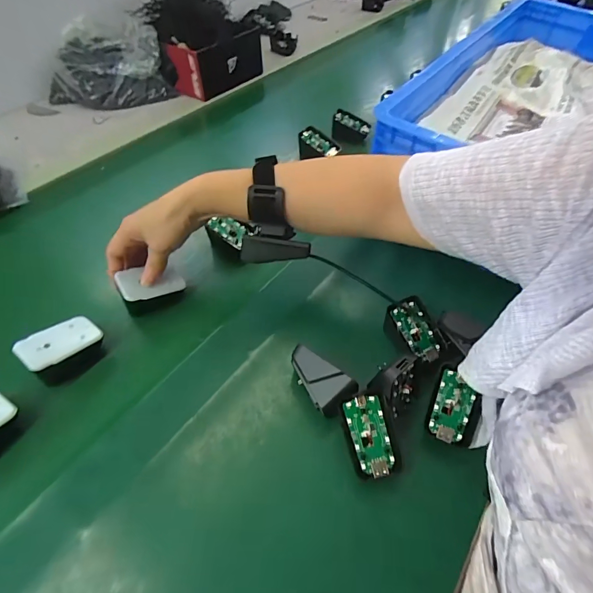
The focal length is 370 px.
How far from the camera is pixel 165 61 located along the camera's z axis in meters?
0.711

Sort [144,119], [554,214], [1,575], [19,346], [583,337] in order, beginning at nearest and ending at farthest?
[583,337] → [554,214] → [1,575] → [19,346] → [144,119]

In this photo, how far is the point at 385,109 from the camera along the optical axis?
42.8 centimetres

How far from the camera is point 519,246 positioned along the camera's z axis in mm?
261

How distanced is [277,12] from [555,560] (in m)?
1.205

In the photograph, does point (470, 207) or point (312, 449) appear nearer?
point (470, 207)

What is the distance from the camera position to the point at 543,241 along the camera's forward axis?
0.245m

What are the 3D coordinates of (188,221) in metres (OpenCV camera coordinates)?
(-0.105, -0.073, 0.365)

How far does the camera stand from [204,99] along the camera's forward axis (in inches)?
28.88

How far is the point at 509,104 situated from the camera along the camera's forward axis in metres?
0.553

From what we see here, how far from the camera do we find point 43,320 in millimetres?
653

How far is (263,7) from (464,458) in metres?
1.125

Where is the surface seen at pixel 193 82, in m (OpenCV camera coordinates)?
(-0.193, -0.402, 0.701)

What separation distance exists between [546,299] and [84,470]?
375mm

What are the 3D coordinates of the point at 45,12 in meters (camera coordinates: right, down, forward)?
(-0.557, -0.629, 0.827)

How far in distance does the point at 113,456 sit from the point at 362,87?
1116 mm

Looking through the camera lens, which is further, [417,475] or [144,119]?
[144,119]

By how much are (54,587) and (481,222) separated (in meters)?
0.399

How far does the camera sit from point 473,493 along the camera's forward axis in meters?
0.317

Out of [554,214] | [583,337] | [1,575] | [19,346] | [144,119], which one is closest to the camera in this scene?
[583,337]

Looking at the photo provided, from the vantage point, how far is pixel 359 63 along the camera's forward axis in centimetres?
101.4

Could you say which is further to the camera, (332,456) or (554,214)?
(332,456)

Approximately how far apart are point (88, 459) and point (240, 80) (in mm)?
744
